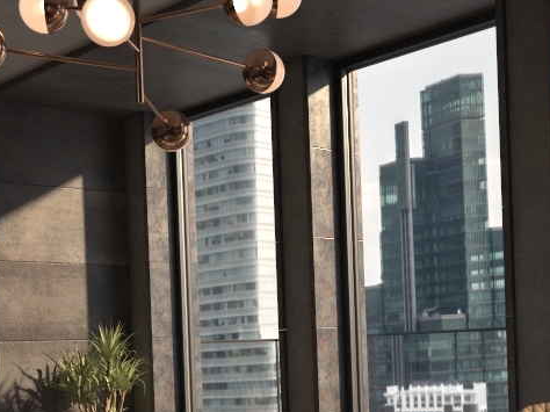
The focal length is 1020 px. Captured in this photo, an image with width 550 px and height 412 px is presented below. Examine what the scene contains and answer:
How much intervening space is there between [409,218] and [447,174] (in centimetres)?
40

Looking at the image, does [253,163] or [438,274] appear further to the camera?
[253,163]

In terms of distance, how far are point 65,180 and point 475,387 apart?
3797 mm

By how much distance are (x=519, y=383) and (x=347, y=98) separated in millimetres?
2460

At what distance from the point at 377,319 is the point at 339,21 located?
190cm

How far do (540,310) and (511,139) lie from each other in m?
0.96

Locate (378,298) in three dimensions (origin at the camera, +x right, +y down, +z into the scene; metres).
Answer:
(0.69, 0.61, 6.74)

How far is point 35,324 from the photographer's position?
25.9 feet

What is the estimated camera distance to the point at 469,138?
6280mm

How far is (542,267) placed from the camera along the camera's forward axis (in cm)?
549

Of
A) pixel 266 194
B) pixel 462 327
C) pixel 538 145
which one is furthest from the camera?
pixel 266 194

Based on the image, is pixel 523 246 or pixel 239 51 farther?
pixel 239 51

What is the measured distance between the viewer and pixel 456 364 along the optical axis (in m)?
6.20

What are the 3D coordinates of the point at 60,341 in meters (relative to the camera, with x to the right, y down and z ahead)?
(-1.67, 1.06, 8.00)

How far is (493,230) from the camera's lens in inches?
240

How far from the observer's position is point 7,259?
7.82 metres

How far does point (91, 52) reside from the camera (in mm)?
6846

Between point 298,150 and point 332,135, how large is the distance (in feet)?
0.83

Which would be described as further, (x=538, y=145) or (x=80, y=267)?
(x=80, y=267)

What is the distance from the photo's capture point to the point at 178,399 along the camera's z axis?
325 inches

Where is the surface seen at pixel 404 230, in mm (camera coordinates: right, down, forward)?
(833, 157, 6618)

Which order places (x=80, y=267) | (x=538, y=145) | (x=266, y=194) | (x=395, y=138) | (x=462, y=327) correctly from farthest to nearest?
(x=80, y=267)
(x=266, y=194)
(x=395, y=138)
(x=462, y=327)
(x=538, y=145)

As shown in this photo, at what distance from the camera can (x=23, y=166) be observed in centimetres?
803
